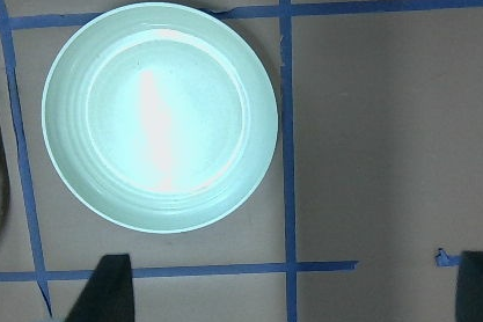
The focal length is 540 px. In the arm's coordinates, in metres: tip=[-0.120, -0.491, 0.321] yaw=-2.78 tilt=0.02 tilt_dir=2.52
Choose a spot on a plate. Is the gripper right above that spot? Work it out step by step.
Plate: pixel (161, 122)
Going straight down, the gripper lands at: (273, 104)
Gap right in the picture ≈ -0.097 m
Gap up in the picture ≈ -0.016 m
Picture right, in the arm's axes = (cos(yaw), sin(yaw)) = (cos(-2.78), sin(-2.78)) = (-0.935, -0.354)
Picture up, in the arm's axes = (-sin(yaw), cos(yaw)) = (0.354, -0.935)
Move = gap right × picture right + gap up × picture up = -0.097 × (-0.935, -0.354) + (-0.016) × (0.354, -0.935) = (0.085, 0.049) m
New position = tip + move = (-0.120, -0.491) + (0.085, 0.049) = (-0.035, -0.442) m
Distance to move = √(0.085² + 0.049²) = 0.098 m
Lined up (within 0.02 m)? 0.098 ≥ 0.02, so no
